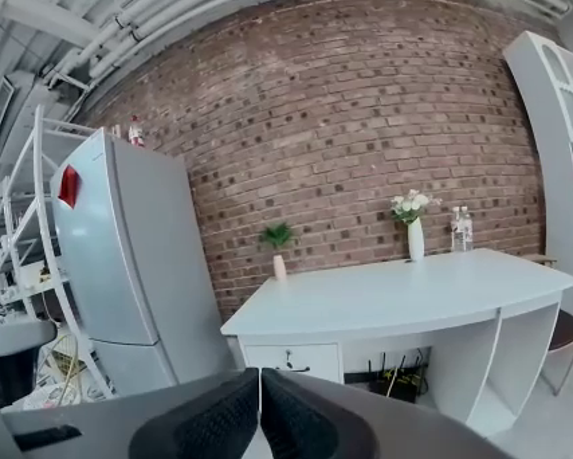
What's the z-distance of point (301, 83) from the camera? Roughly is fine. 105 cm
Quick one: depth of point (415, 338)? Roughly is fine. 95 cm
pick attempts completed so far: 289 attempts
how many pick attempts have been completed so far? 289 attempts
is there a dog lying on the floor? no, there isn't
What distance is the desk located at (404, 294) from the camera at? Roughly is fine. 59 cm
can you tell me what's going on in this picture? a gripper is in front of a white desk with two vases and a couple of clear bottles on it, with a tall fridge to the left and a brick wall behind.
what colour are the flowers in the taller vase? white
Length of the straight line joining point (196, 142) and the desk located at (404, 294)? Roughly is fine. 131 cm
